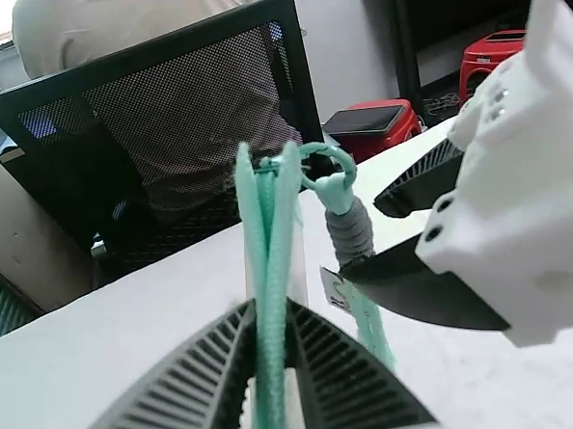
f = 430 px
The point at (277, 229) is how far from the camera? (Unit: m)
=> The point at (277, 229) sits about 0.127 metres away.
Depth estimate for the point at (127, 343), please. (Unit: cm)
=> 44.4 centimetres from the camera.
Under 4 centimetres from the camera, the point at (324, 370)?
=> No.
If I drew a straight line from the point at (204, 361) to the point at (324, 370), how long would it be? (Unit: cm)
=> Looks like 2.8 centimetres.
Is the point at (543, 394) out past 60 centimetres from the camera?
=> No.
